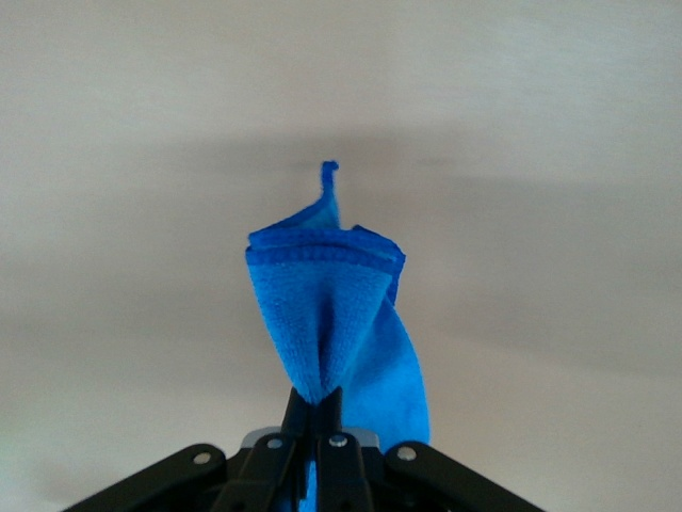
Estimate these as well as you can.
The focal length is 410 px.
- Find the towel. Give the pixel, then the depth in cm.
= x=331, y=315, 15 centimetres
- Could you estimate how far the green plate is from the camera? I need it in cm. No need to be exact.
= not in the image
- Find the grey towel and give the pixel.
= no grey towel in this image
